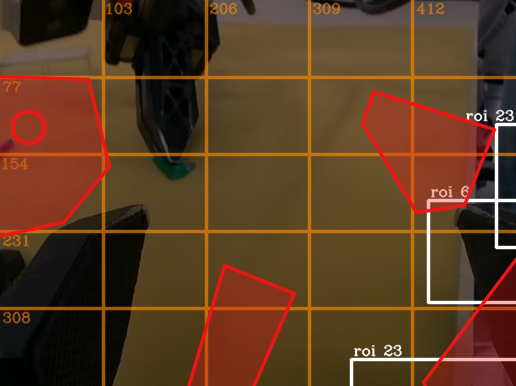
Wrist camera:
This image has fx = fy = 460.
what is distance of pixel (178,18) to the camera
24 cm
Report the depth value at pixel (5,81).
34 cm
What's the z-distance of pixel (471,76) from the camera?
32 cm
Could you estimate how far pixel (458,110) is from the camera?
27 cm
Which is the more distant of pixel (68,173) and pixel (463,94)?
Pixel (463,94)
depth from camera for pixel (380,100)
29 cm
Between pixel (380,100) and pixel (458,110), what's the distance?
5 cm
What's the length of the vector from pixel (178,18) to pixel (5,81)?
17 cm
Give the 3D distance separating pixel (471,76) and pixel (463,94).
4 cm
